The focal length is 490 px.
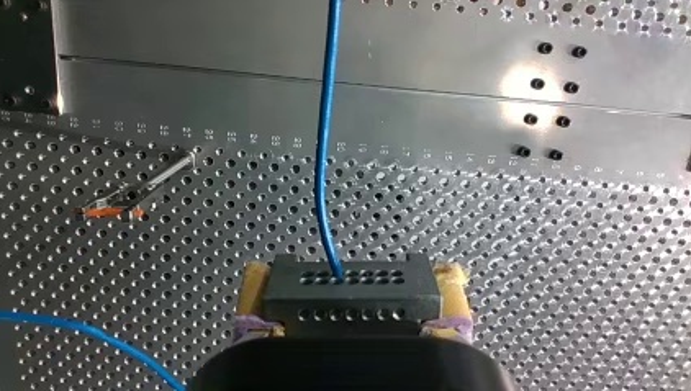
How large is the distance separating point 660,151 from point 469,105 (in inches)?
7.25

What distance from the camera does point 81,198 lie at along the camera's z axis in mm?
462

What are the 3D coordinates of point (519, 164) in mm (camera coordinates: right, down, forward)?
(161, -29, 457)

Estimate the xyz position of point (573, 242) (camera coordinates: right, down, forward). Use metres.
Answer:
(0.222, 0.046, 0.479)

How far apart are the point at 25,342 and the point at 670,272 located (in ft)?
2.150

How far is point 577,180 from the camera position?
1.515 feet

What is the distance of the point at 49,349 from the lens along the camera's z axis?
0.506 metres

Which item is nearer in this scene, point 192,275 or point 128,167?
point 128,167

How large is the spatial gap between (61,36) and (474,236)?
408 mm

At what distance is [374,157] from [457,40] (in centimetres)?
12.4

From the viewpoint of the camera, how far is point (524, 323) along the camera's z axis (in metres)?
0.504

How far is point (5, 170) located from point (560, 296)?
0.543 m

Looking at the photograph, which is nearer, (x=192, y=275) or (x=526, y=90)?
(x=526, y=90)

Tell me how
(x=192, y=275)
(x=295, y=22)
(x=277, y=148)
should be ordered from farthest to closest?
(x=192, y=275)
(x=277, y=148)
(x=295, y=22)

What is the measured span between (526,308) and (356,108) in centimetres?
26.6

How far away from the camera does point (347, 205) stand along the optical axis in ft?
1.542

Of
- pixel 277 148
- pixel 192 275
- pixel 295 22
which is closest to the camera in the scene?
pixel 295 22

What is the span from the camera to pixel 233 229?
0.472 m

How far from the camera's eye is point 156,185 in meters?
0.345

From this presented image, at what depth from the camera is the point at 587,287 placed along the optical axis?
493 millimetres

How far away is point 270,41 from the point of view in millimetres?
425

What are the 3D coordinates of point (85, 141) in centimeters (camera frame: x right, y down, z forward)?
(-23.4, -4.9, 44.9)
